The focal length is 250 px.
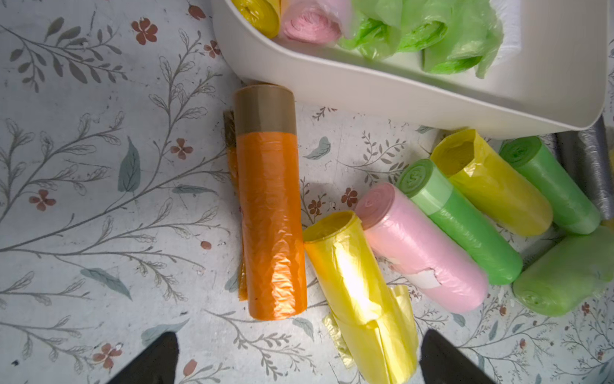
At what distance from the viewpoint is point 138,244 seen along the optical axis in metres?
0.168

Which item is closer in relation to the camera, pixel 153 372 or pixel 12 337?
pixel 153 372

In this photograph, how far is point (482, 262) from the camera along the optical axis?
0.244 m

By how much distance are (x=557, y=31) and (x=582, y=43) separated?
2.8cm

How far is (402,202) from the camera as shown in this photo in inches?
7.69

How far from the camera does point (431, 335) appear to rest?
0.292ft

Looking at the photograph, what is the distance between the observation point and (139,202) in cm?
16.9

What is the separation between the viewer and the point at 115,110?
0.166 metres

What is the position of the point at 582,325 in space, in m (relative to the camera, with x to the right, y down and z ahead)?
(0.391, 0.179, 0.367)

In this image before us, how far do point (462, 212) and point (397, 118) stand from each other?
0.320 ft

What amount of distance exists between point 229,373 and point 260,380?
0.026 m

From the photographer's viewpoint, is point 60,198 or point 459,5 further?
point 459,5

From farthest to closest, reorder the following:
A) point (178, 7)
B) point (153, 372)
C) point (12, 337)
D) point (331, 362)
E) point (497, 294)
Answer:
point (497, 294) > point (331, 362) > point (178, 7) > point (12, 337) > point (153, 372)

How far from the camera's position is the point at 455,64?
0.851 feet

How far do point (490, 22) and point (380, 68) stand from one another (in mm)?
93

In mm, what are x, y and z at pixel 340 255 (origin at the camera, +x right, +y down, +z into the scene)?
(22, 41, 173)

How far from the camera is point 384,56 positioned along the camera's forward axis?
0.231m

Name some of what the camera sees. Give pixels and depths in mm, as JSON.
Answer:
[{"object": "orange roll", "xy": [271, 218], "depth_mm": 163}, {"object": "yellow roll", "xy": [358, 289], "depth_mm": 177}, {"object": "pink roll", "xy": [421, 249], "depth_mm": 200}]
